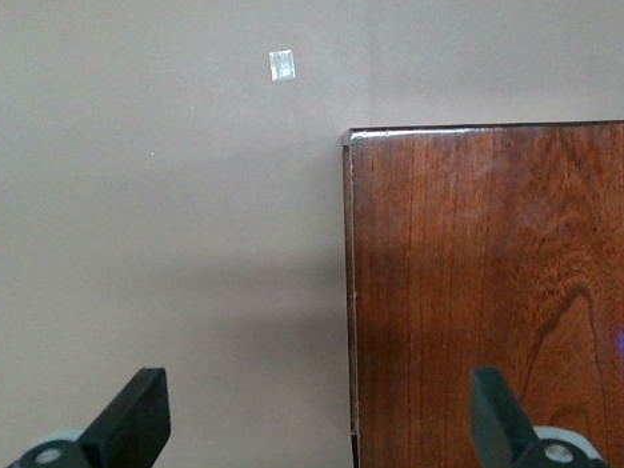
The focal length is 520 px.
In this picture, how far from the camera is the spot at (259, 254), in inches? 22.3 inches
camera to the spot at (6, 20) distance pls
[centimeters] 53.3 centimeters
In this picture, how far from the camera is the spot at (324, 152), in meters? 0.549 meters
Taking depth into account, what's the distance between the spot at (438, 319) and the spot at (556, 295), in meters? 0.084 meters
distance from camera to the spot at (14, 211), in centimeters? 56.5 centimeters
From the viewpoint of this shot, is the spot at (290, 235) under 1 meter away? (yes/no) Yes
